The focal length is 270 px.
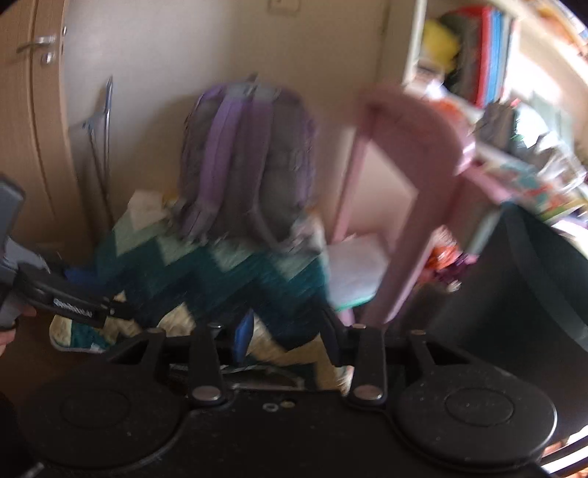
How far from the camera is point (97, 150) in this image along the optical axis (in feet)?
2.275

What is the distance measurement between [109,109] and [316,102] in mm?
654

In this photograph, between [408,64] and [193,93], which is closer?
[408,64]

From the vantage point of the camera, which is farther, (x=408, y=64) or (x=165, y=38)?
(x=165, y=38)

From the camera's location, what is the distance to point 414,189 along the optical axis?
0.414m

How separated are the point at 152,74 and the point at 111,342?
0.754 metres

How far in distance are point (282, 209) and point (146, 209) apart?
44.3cm

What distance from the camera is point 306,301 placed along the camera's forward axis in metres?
0.574

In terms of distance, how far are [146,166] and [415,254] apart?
82.9 cm

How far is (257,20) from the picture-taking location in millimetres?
541

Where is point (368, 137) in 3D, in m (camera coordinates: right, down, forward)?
(0.213, -0.305, 0.673)

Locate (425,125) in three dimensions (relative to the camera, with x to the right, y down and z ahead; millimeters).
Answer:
(200, -184, 338)

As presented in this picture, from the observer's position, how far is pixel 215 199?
0.647 meters

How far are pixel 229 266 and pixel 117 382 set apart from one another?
579 millimetres

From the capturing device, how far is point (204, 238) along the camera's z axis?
66.9 cm

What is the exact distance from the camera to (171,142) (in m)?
0.750

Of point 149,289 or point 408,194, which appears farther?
point 408,194

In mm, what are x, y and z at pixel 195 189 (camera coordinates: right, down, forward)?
(-236, -152, 649)

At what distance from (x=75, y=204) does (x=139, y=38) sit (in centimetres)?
62.2

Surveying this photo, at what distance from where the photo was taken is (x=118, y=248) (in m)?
0.618

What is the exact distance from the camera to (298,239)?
667mm

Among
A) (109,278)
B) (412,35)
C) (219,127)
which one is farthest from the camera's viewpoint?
(219,127)

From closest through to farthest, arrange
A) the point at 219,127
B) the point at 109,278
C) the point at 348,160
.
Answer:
the point at 109,278 → the point at 219,127 → the point at 348,160
